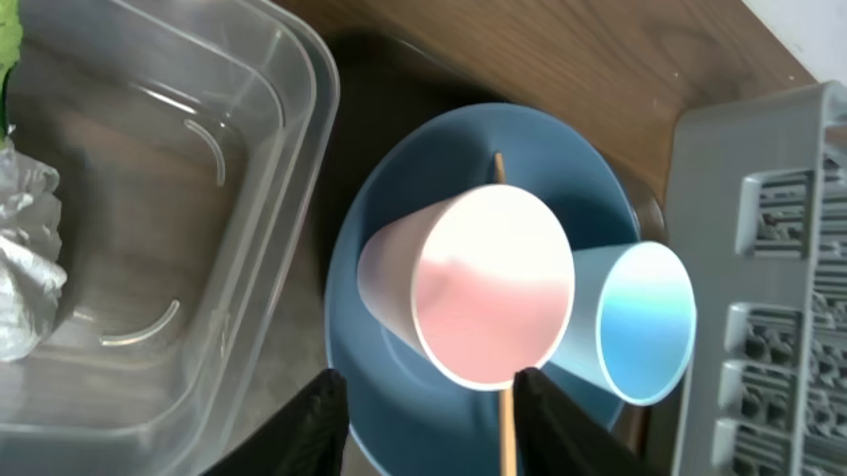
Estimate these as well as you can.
Once the photo is flipped left to right, which side of the frame holds the white tissue wad, left or right?
Answer: right
Sideways bump of the white tissue wad with the gripper: leading edge is left or right, camera view?
Answer: left
